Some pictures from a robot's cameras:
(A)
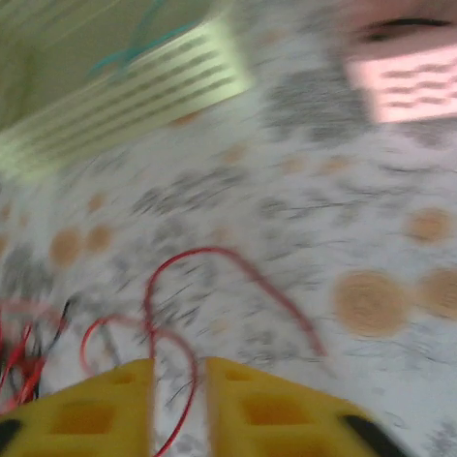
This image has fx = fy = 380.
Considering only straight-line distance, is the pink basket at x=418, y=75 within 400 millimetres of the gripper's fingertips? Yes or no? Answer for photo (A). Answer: Yes
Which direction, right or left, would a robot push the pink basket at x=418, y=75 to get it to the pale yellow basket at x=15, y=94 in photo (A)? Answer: Left
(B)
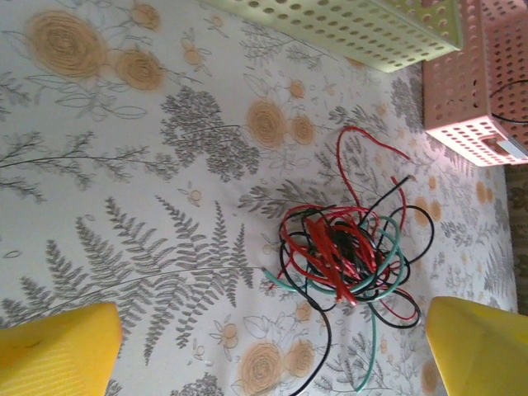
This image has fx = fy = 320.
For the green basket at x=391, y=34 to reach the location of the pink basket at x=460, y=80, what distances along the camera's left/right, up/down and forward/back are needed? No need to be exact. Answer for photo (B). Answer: Right 131 millimetres, down 3 millimetres, forward 107 millimetres
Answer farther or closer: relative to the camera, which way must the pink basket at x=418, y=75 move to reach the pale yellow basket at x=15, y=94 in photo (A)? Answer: Farther
